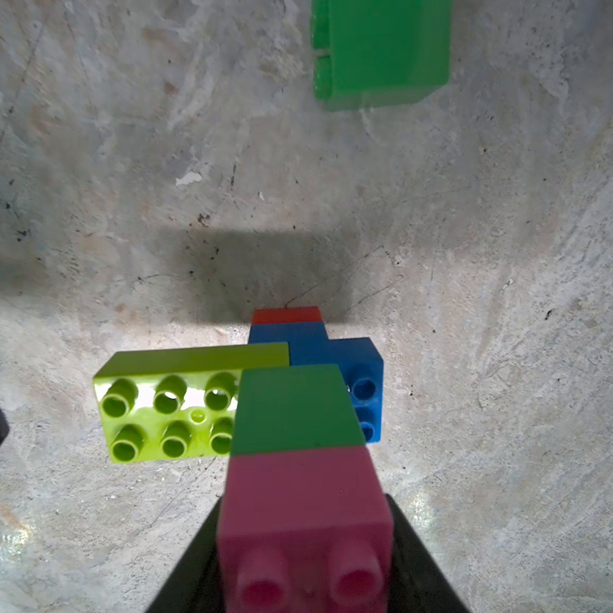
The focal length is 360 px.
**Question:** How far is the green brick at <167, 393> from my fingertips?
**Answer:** The fingertips are 0.058 meters from the green brick at <167, 393>.

